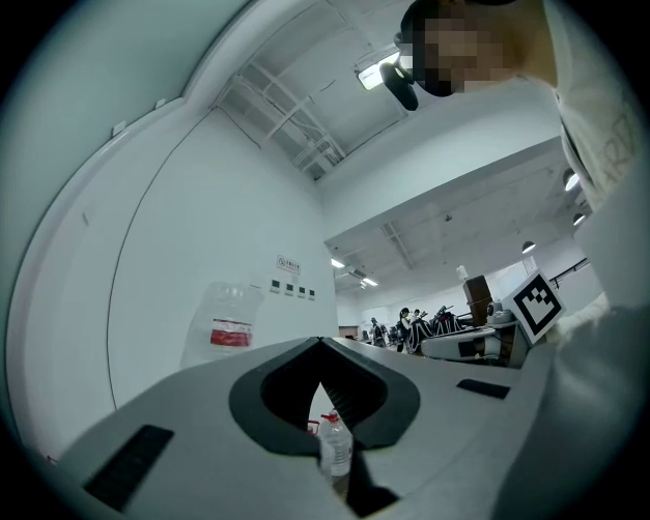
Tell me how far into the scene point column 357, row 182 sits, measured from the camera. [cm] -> 192.0 cm, roughly.
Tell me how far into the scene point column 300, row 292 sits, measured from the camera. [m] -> The camera is 1.317 m from point column 300, row 292.
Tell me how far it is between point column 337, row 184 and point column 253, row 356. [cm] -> 240.6 cm or so.
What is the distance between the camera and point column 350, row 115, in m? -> Looks like 1.748 m.
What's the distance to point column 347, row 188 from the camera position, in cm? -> Around 200.9 cm.
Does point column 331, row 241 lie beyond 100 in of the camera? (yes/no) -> No
